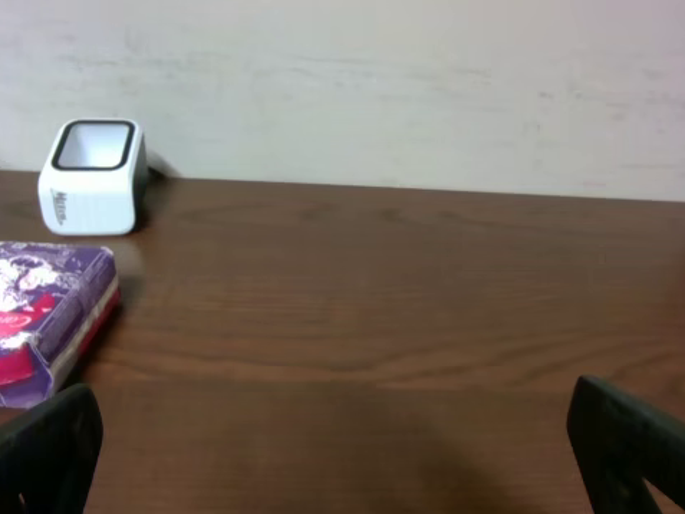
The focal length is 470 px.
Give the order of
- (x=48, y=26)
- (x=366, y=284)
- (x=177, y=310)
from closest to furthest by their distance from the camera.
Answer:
1. (x=177, y=310)
2. (x=366, y=284)
3. (x=48, y=26)

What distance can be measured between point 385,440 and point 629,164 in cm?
54.1

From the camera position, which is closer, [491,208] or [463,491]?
[463,491]

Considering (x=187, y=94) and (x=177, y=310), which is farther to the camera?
(x=187, y=94)

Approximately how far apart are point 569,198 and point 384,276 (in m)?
0.34

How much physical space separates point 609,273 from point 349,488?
36.4 cm

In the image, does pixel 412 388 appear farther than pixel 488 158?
No

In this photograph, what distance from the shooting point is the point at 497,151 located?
603mm

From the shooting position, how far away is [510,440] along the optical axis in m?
0.29

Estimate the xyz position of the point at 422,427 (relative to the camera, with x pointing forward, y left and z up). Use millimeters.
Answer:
(298, -51, -108)

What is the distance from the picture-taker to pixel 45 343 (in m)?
0.27

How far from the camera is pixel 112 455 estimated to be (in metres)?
0.26

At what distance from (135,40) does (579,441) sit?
569 mm

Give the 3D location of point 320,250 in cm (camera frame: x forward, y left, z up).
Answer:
(47.5, 2.2, 0.7)

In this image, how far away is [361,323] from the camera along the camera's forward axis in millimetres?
381

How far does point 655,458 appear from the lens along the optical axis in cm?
7.2

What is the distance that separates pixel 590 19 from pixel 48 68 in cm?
61.8

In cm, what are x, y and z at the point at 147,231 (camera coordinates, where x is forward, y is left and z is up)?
(48.1, 20.5, 2.6)

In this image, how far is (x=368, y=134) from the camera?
581 mm

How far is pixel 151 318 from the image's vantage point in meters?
0.37

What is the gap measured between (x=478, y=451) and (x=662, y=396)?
15.5 cm

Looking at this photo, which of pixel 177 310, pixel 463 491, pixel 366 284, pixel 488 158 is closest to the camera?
pixel 463 491

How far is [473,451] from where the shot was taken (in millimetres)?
285
